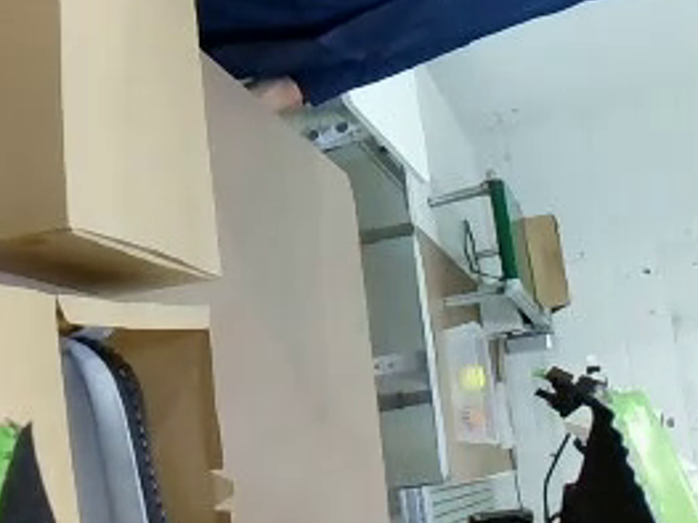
How far is the point at (35, 285) from me, looking through this camera (inches)? Reply in plain English. -> Somewhere near 23 inches.
Report the depth value at the point at (6, 163). (in inches) Reply in plain English. -> Roughly 19 inches.
What's the depth of the point at (505, 123) in this frame (inches)? Reply in plain English. -> 153 inches.
I want to know how far the point at (691, 256) is from the camera. (in inches) Reply in plain English. -> I'd estimate 139 inches.
